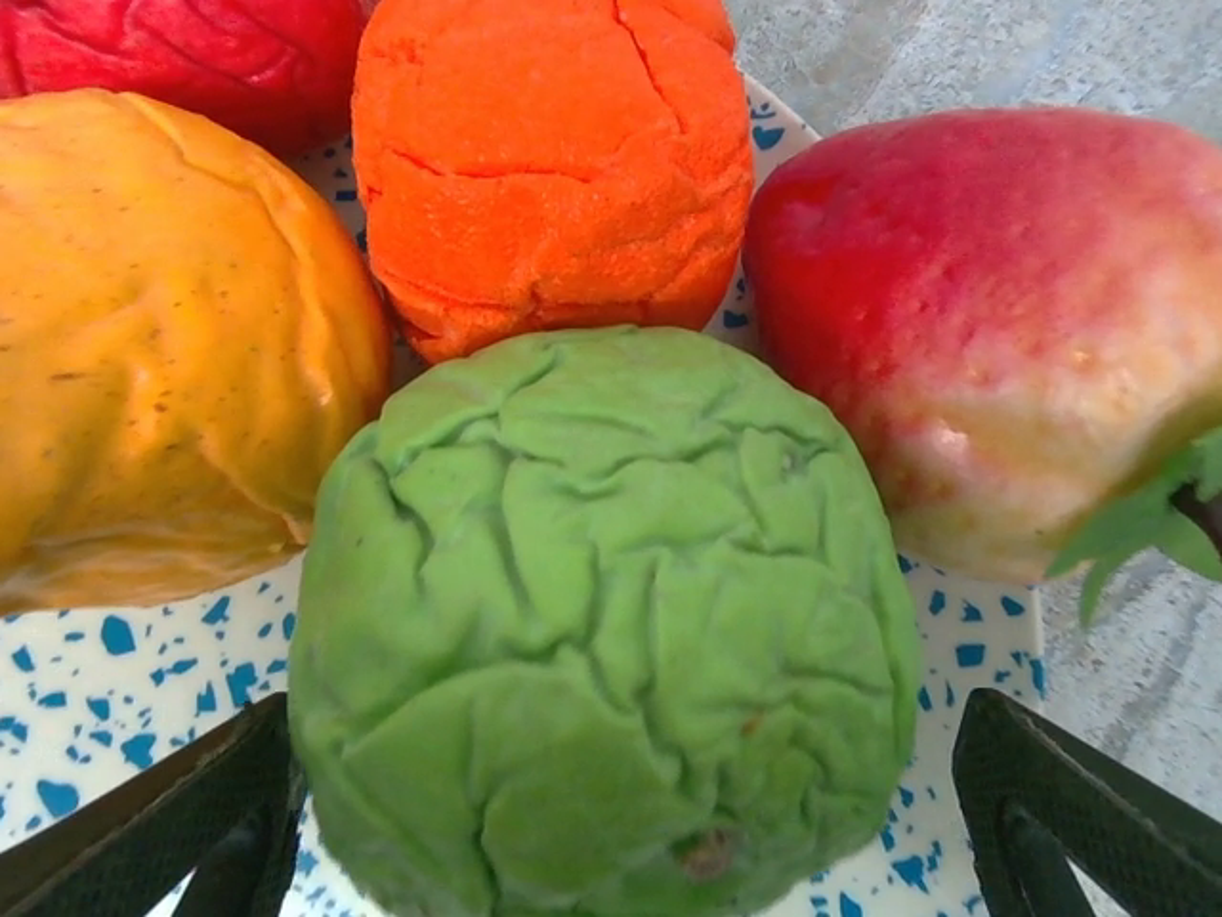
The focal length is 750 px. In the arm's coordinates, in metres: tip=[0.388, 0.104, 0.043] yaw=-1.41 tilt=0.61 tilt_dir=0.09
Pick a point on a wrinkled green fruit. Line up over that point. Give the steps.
Wrinkled green fruit: pixel (604, 667)
Going straight down, the gripper lands at: (634, 732)
Error right in the picture ≈ -0.004 m
Error up in the picture ≈ 0.012 m
Picture right, in the arm's axes = (cos(yaw), sin(yaw)) = (cos(-1.41), sin(-1.41)) = (0.160, -0.987)
Picture up, in the arm's axes = (-sin(yaw), cos(yaw)) = (0.987, 0.160)
Move = error right * picture right + error up * picture up = -0.004 * (0.160, -0.987) + 0.012 * (0.987, 0.160) = (0.011, 0.006) m
Goal = tip + move = (0.388, 0.104) + (0.011, 0.006) = (0.399, 0.110) m
Distance to move = sqrt(0.011^2 + 0.006^2) = 0.013 m
Lined up already (within 0.02 m)? 0.013 < 0.02, so yes
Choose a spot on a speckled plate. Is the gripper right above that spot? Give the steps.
Speckled plate: pixel (107, 688)
Going straight down, the gripper lands at: (634, 732)
Error right in the picture ≈ -0.086 m
Error up in the picture ≈ 0.001 m
Picture right, in the arm's axes = (cos(yaw), sin(yaw)) = (cos(-1.41), sin(-1.41)) = (0.160, -0.987)
Picture up, in the arm's axes = (-sin(yaw), cos(yaw)) = (0.987, 0.160)
Move = error right * picture right + error up * picture up = -0.086 * (0.160, -0.987) + 0.001 * (0.987, 0.160) = (-0.013, 0.085) m
Goal = tip + move = (0.388, 0.104) + (-0.013, 0.085) = (0.375, 0.189) m
Distance to move = sqrt((-0.013)^2 + 0.085^2) = 0.086 m
Lined up (within 0.02 m)? 0.086 >= 0.02, so no
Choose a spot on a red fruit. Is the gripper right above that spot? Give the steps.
Red fruit: pixel (990, 285)
Going straight down, the gripper lands at: (634, 732)
Error right in the picture ≈ 0.036 m
Error up in the picture ≈ 0.050 m
Picture right, in the arm's axes = (cos(yaw), sin(yaw)) = (cos(-1.41), sin(-1.41)) = (0.160, -0.987)
Picture up, in the arm's axes = (-sin(yaw), cos(yaw)) = (0.987, 0.160)
Move = error right * picture right + error up * picture up = 0.036 * (0.160, -0.987) + 0.050 * (0.987, 0.160) = (0.055, -0.028) m
Goal = tip + move = (0.388, 0.104) + (0.055, -0.028) = (0.443, 0.076) m
Distance to move = sqrt(0.055^2 + (-0.028)^2) = 0.062 m
Lined up (within 0.02 m)? 0.062 >= 0.02, so no
